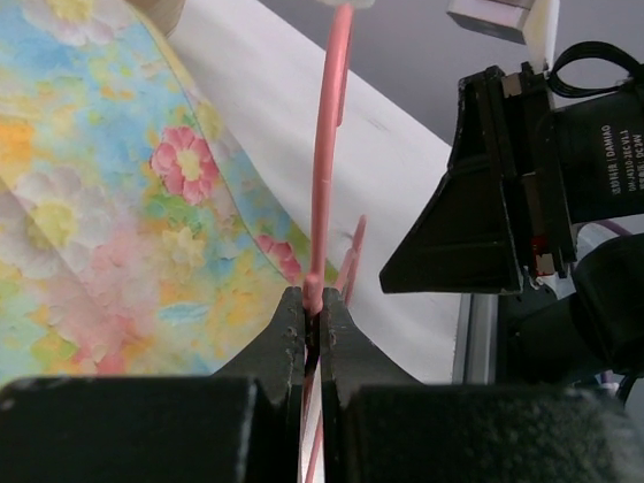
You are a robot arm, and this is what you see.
Q1. Along the viewing direction, how far away is point (115, 335) (centimetres)? Roughly is fine.
A1. 21 centimeters

Q2. What distance separates the skirt located at (75, 199) from the camera (centimetres)? Roughly is fine.
A2. 20 centimeters

Q3. what depth is point (41, 324) at
In centimetres, please. Roughly is fine.
A3. 19 centimeters

Q4. How far is point (70, 416) from me, looking through this camera (centimetres)? Roughly is fine.
A4. 3 centimeters

Q5. Tell me the distance between the camera and point (304, 297). In centimetres, please. Roughly is fine.
A5. 13 centimeters

Q6. Distance from camera to point (472, 154): does it exceed 40 centimeters? (Y/N)
A6. N

Q7. What depth would a depth sensor at the camera report for point (300, 41) (centimetres)? Roughly is fine.
A7. 50 centimeters

